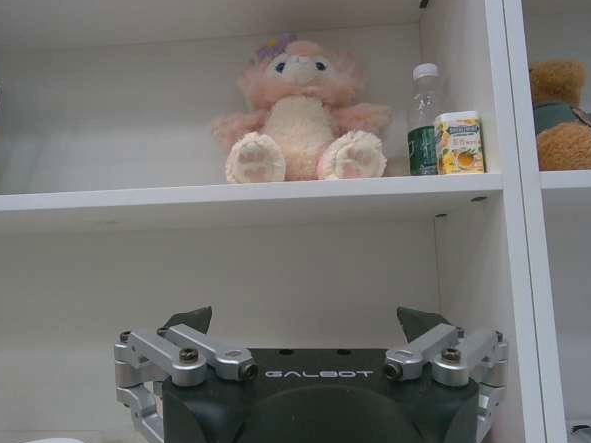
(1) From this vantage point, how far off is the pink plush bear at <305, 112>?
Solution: It's 53.5 cm away.
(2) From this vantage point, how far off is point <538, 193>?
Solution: It's 40.2 cm away.
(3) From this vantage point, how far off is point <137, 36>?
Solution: It's 67.8 cm away.
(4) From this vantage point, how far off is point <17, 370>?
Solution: It's 63.8 cm away.
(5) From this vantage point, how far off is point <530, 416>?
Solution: It's 37.6 cm away.
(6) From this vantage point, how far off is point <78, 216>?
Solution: It's 47.9 cm away.
